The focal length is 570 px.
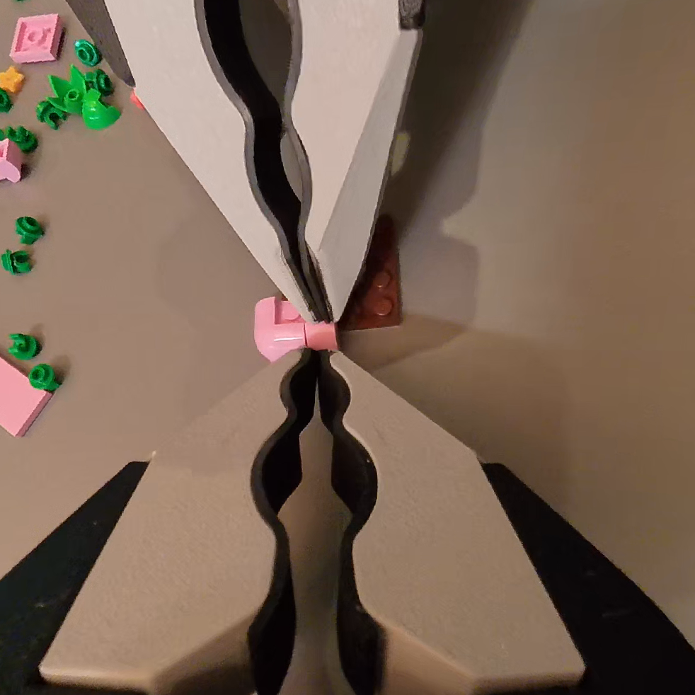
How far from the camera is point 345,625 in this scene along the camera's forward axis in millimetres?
77

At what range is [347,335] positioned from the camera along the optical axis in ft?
0.52

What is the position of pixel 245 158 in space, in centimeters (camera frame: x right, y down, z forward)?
(-2.2, -3.8, 12.5)

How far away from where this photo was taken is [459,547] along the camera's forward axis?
79 millimetres

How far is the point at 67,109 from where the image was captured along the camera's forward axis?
0.648 feet

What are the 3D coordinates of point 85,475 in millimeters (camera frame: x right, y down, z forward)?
(-75, 38, 157)

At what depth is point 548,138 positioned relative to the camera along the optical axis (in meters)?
0.17

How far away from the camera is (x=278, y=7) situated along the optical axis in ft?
0.66

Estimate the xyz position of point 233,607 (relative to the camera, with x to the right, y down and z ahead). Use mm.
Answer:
(-14, 33, 68)

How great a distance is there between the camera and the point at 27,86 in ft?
0.69

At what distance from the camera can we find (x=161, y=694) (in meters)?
0.06

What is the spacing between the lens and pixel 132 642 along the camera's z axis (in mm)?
63
